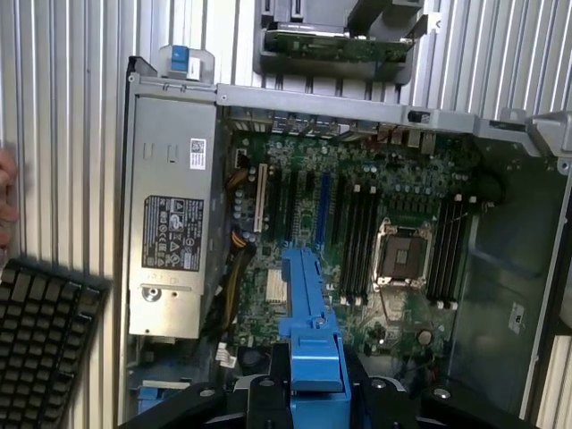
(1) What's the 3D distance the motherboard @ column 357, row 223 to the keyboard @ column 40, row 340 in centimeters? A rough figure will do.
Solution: 44 centimetres
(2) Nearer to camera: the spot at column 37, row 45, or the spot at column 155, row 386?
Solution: the spot at column 155, row 386
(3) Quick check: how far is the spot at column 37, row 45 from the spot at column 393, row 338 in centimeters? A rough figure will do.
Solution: 61 centimetres
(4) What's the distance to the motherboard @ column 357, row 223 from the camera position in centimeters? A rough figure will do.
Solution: 47 centimetres
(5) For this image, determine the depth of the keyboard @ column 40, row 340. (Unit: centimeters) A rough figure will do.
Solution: 45 centimetres
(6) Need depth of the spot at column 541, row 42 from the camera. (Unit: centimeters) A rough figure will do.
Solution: 47 centimetres
